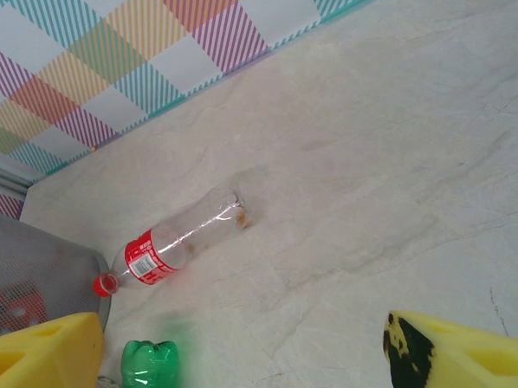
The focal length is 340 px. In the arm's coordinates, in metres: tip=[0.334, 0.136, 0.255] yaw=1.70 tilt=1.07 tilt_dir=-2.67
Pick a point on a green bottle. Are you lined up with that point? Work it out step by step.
Green bottle: at (149, 364)
Going straight down, the gripper lands at: (400, 369)
Error right in the picture ≈ -0.231 m
Error up in the picture ≈ 0.011 m
Picture right, in the arm's axes = (cos(yaw), sin(yaw)) = (cos(1.70), sin(1.70)) = (-0.129, 0.992)
Picture up, in the arm's axes = (-sin(yaw), cos(yaw)) = (-0.992, -0.129)
Move = error right × picture right + error up × picture up = -0.231 × (-0.129, 0.992) + 0.011 × (-0.992, -0.129) = (0.019, -0.231) m
Target = tip + move = (0.334, 0.136) + (0.019, -0.231) = (0.353, -0.095) m
Distance to move = √(0.019² + (-0.231)²) = 0.232 m
Lined up (within 0.02 m)? 0.232 ≥ 0.02, so no
